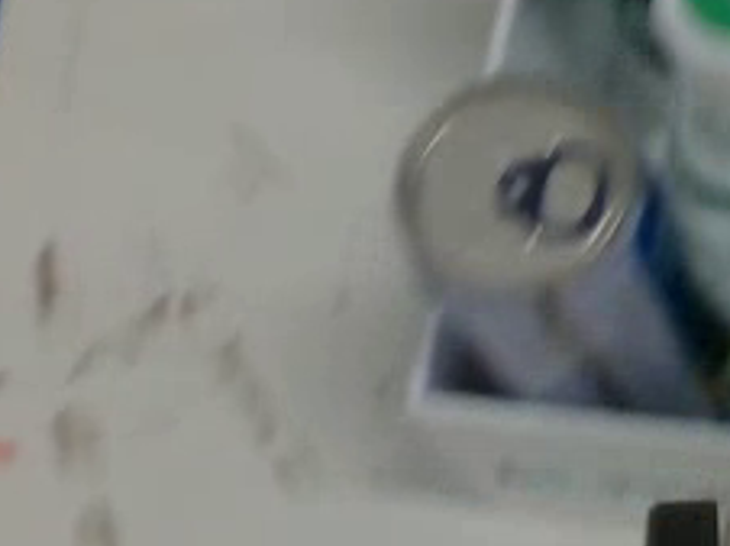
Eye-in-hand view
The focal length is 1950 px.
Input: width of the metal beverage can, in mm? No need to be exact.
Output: 44 mm
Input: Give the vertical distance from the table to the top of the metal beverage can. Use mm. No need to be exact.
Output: 133 mm
